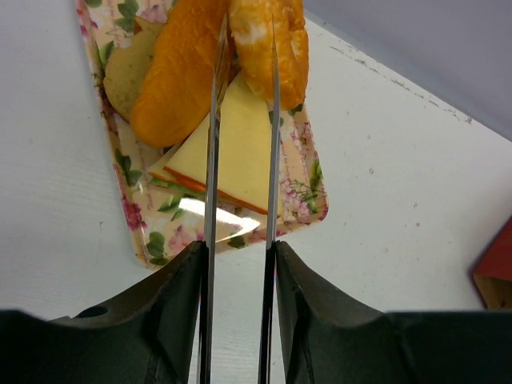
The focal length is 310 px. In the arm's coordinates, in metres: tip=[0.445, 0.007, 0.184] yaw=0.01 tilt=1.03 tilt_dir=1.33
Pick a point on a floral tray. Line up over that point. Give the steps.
Floral tray: pixel (164, 218)
Spot straight below the gripper: (183, 241)
Gap right in the picture: about -0.019 m
Gap up in the picture: about 0.021 m
Picture right, in the arm's axes = (cos(yaw), sin(yaw)) = (cos(0.01), sin(0.01)) = (1.000, 0.010)
Picture up, in the arm's axes = (-sin(yaw), cos(yaw)) = (-0.010, 1.000)
Move = gap right * picture right + gap up * picture up = -0.019 * (1.000, 0.010) + 0.021 * (-0.010, 1.000) = (-0.019, 0.021) m
Goal = tip + move = (0.445, 0.007) + (-0.019, 0.021) = (0.426, 0.028) m
Length of the move = sqrt((-0.019)^2 + 0.021^2) = 0.028 m
Lined up before the move (within 0.02 m)? 0.028 >= 0.02, so no
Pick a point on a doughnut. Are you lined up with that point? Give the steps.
Doughnut: pixel (250, 15)
Spot straight below the gripper: (183, 241)
Gap right in the picture: about 0.025 m
Gap up in the picture: about 0.168 m
Picture right, in the arm's axes = (cos(yaw), sin(yaw)) = (cos(0.01), sin(0.01)) = (1.000, 0.010)
Picture up, in the arm's axes = (-sin(yaw), cos(yaw)) = (-0.010, 1.000)
Move = gap right * picture right + gap up * picture up = 0.025 * (1.000, 0.010) + 0.168 * (-0.010, 1.000) = (0.023, 0.168) m
Goal = tip + move = (0.445, 0.007) + (0.023, 0.168) = (0.468, 0.175) m
Length of the move = sqrt(0.023^2 + 0.168^2) = 0.170 m
Lined up (within 0.02 m)? 0.170 >= 0.02, so no
